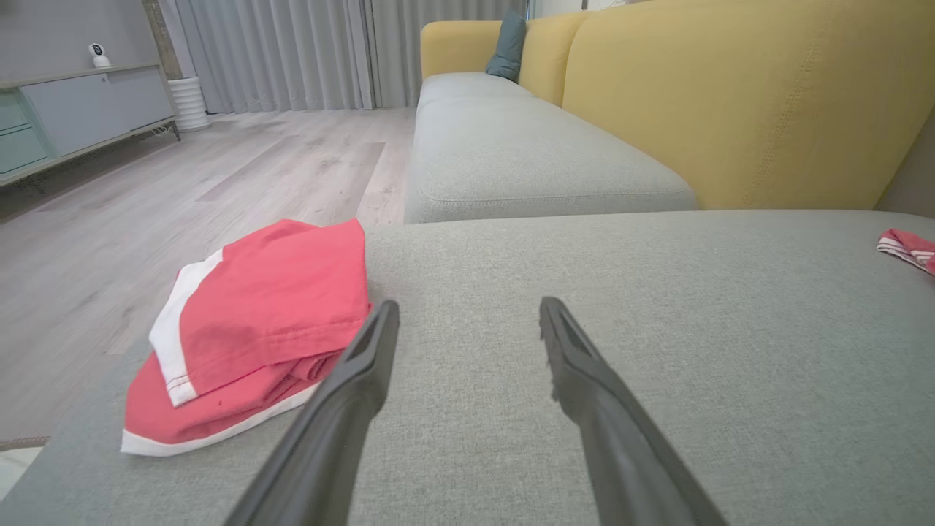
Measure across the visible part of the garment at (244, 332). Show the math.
Real size ~ 17.1 cm
Opposite edges: (130, 385), (365, 278)
Size in the image = sqrt((365 - 130)**2 + (385 - 278)**2) = 258 px
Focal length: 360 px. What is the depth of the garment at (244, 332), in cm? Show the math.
Depth = focal length * real size / size in the image = 360 * 17.1 / 258 = 23.9 cm
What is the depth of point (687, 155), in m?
0.760
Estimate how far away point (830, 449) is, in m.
0.200
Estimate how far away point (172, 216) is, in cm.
140.3
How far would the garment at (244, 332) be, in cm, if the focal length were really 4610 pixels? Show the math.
Depth = focal length * real size / size in the image = 4610 * 17.1 / 258 = 305.5 cm
